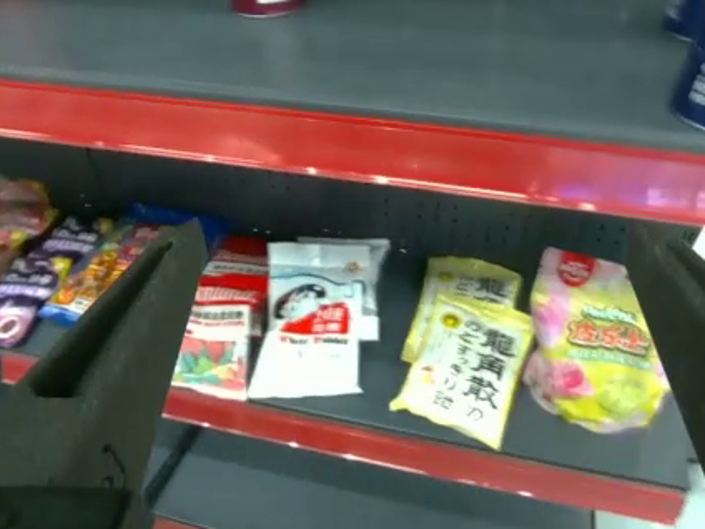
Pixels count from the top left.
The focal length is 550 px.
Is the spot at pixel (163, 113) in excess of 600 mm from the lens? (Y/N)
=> N
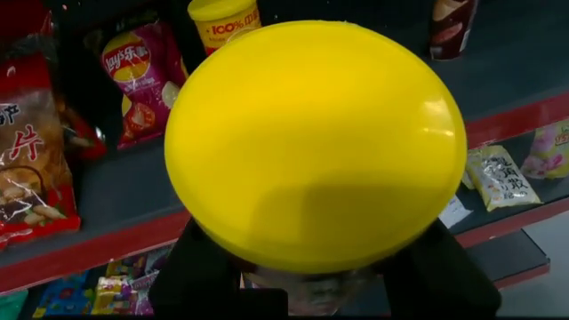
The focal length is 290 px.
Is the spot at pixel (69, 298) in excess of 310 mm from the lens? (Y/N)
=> Y
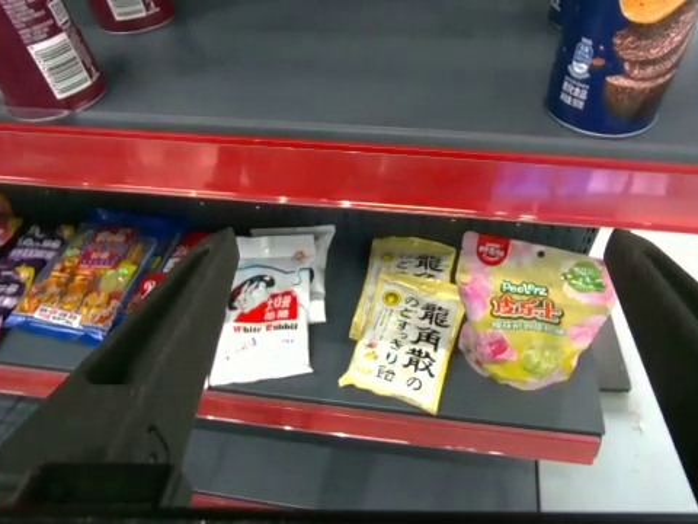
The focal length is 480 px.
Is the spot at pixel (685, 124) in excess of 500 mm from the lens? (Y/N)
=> N
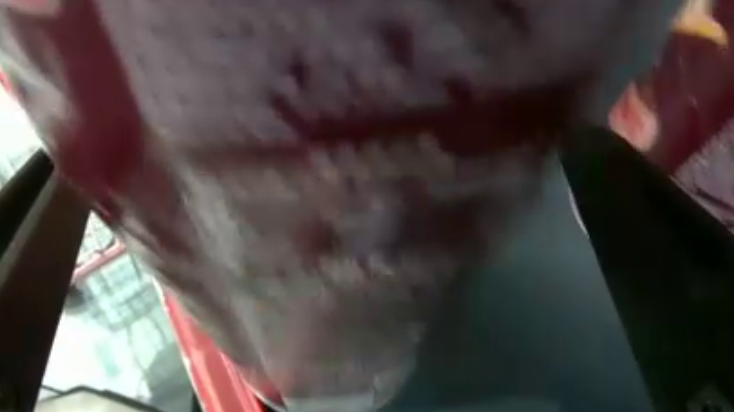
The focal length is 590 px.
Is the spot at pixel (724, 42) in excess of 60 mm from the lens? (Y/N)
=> Y
